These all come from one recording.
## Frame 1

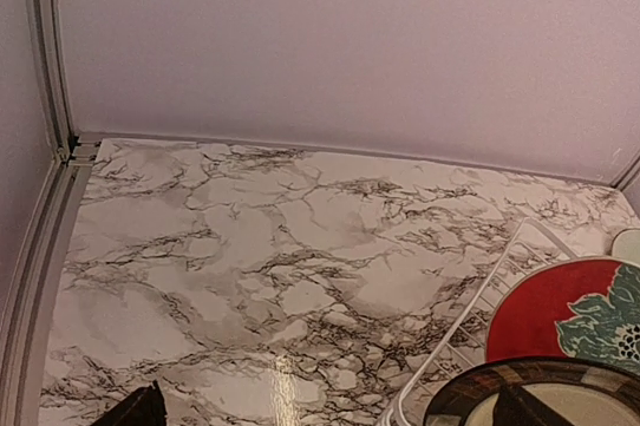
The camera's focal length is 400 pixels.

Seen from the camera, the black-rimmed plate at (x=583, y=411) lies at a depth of 20.4 cm.
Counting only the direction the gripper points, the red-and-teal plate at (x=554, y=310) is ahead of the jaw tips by 19.4 cm.
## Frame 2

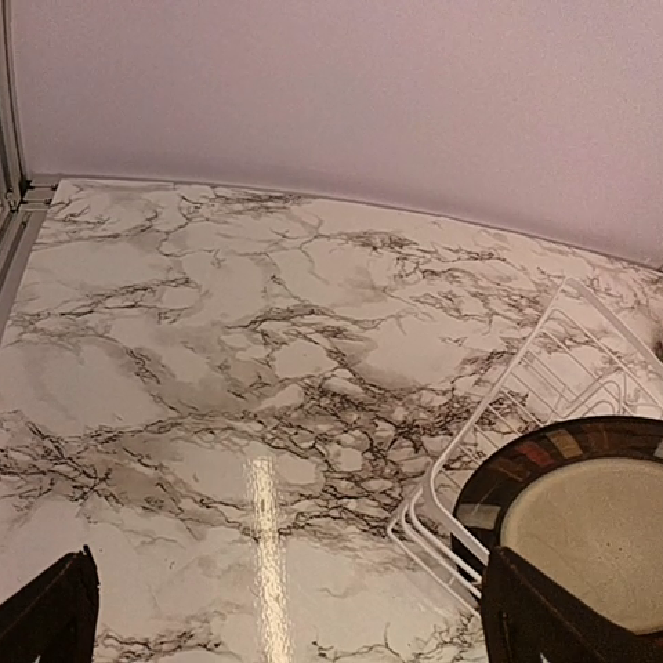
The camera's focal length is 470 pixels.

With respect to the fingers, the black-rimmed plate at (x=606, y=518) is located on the right.
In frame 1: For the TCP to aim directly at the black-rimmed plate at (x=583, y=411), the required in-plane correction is 17.3 cm to the right and 12.3 cm down.
